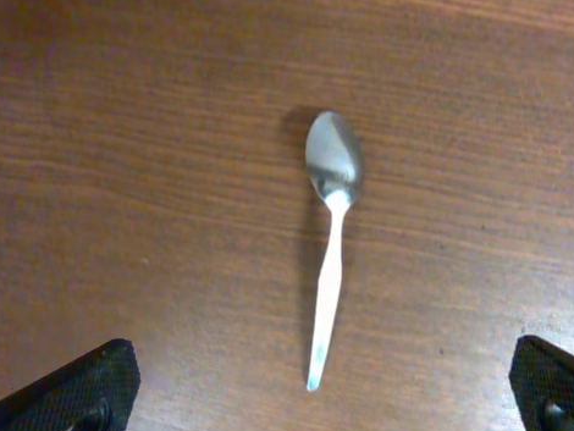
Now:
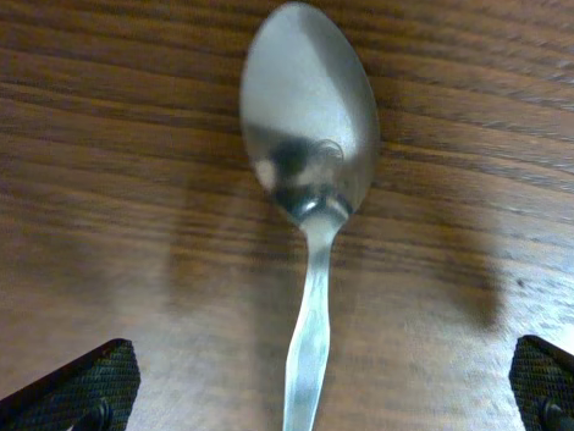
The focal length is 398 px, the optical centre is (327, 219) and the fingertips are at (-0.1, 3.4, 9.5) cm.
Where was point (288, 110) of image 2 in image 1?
[325, 156]
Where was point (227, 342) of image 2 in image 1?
[280, 285]
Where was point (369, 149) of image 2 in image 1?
[360, 176]
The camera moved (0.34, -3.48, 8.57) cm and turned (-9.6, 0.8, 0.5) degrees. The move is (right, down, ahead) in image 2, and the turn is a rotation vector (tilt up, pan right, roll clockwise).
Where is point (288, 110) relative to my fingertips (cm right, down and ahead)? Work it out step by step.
Match in image 1: (325, 156)
Lens distortion: small
Without the rotation = (325, 156) rotated by (9.6, -0.8, -0.5) degrees = (318, 85)
Disparity in x = 318 - 288 = 30 px
Pixels from centre = 318 - 327 = -9 px
Depth = (focal length * move right - pixels from centre * move ahead) / disparity = (398 * 0.34 - (-9) * 8.57) / 30 = (135.32 - (-77.13)) / 30 = 212.45 / 30 = 7.1 cm
Right of the camera = (x - centre x) * depth / focal length = (288 - 327) * 7.1 / 398 = -0.7 cm
Down from the camera = (y - centre y) * depth / focal length = (110 - 219) * 7.1 / 398 = -1.9 cm
Offset = (right, down, depth) - fingertips = (-0.7, -1.9, 7.1) - (-0.1, 3.4, 9.5) = (-0.6, -5.3, -2.4) cm
Between the fingers? no
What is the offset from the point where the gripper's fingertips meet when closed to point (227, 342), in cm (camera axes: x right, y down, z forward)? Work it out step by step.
Match in image 1: (280, 285)
Lens distortion: small
Without the rotation = (280, 285) rotated by (9.6, -0.8, -0.5) degrees = (275, 218)
Disparity in y = 218 - 342 = -124 px
Pixels from centre = 218 - 219 = -1 px
Depth = (focal length * move down - pixels from centre * move ahead) / disparity = (398 * (-3.48) - (-1) * 8.57) / (-124) = (-1385.04 - (-8.57)) / (-124) = -1376.47 / (-124) = 11.1 cm
Right of the camera = (x - centre x) * depth / focal length = (227 - 327) * 11.1 / 398 = -2.8 cm
Down from the camera = (y - centre y) * depth / focal length = (342 - 219) * 11.1 / 398 = 3.4 cm
Offset = (right, down, depth) - fingertips = (-2.8, 3.4, 11.1) - (-0.1, 3.4, 9.5) = (-2.7, 0.0, 1.6) cm
Between the fingers? maybe
